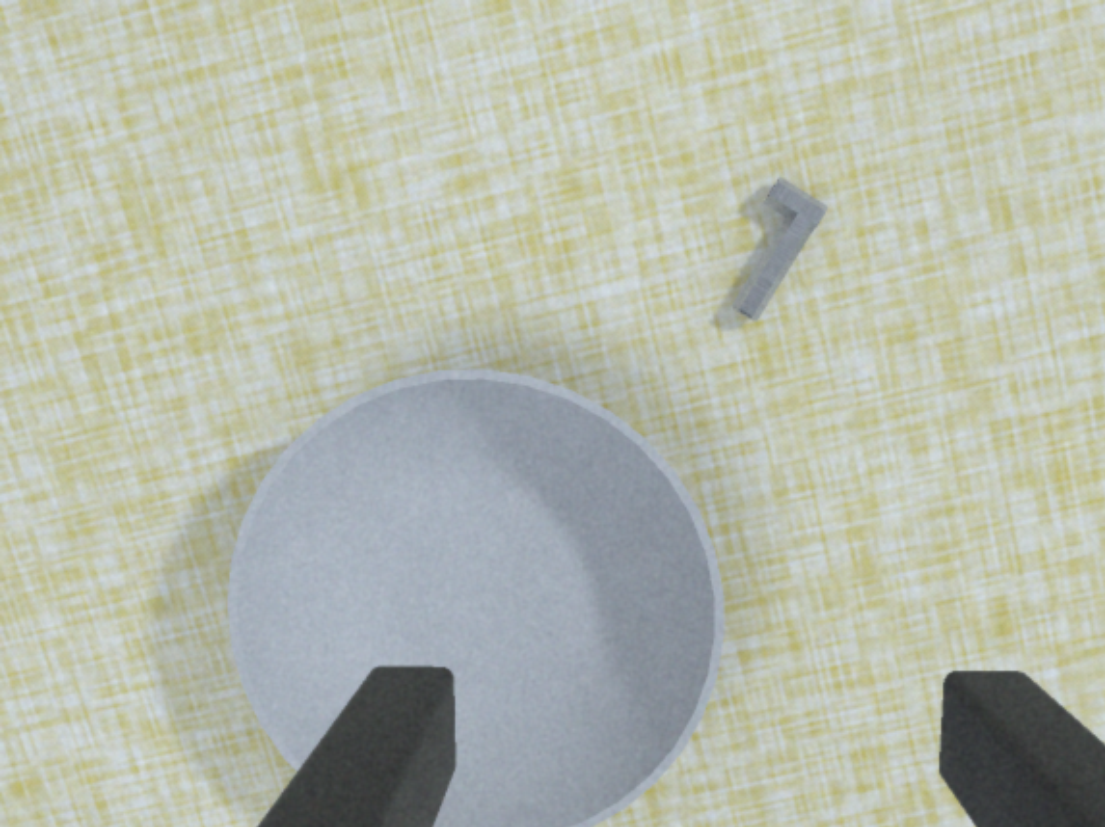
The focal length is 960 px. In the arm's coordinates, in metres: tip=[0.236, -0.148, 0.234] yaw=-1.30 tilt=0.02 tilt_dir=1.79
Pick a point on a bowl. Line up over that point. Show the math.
Bowl: at (490, 588)
Spot straight below the gripper: (669, 498)
Error right in the image ≈ -0.061 m
Error up in the image ≈ -0.037 m
Image right, in the arm's axes = (cos(yaw), sin(yaw)) = (cos(-1.30), sin(-1.30)) = (0.267, -0.964)
Image up, in the arm's axes = (-sin(yaw), cos(yaw)) = (0.964, 0.267)
Move = error right · image right + error up · image up = -0.061 · (0.267, -0.964) + (-0.037) · (0.964, 0.267) = (-0.052, 0.049) m
Goal = tip + move = (0.236, -0.148) + (-0.052, 0.049) = (0.184, -0.099) m
Length of the move = √((-0.052)² + 0.049²) = 0.071 m
Already lined up (within 0.02 m)? 0.071 ≥ 0.02, so no
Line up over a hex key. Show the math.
Hex key: at (780, 247)
Spot straight below the gripper: (669, 498)
Error right in the image ≈ 0.035 m
Error up in the image ≈ 0.078 m
Image right, in the arm's axes = (cos(yaw), sin(yaw)) = (cos(-1.30), sin(-1.30)) = (0.267, -0.964)
Image up, in the arm's axes = (-sin(yaw), cos(yaw)) = (0.964, 0.267)
Move = error right · image right + error up · image up = 0.035 · (0.267, -0.964) + 0.078 · (0.964, 0.267) = (0.085, -0.013) m
Goal = tip + move = (0.236, -0.148) + (0.085, -0.013) = (0.321, -0.161) m
Length of the move = √(0.085² + (-0.013)²) = 0.086 m
Already lined up (within 0.02 m)? 0.086 ≥ 0.02, so no
